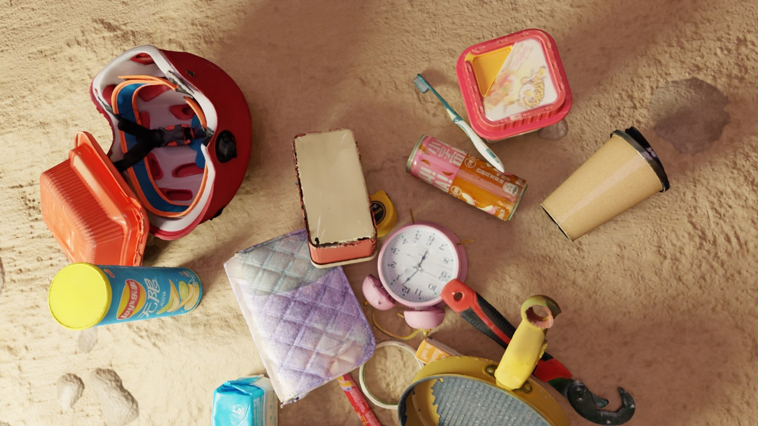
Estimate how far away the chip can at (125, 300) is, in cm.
66.9
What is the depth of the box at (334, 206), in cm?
67.8
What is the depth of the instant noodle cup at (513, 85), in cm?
66.3
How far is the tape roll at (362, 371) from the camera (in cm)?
70.3
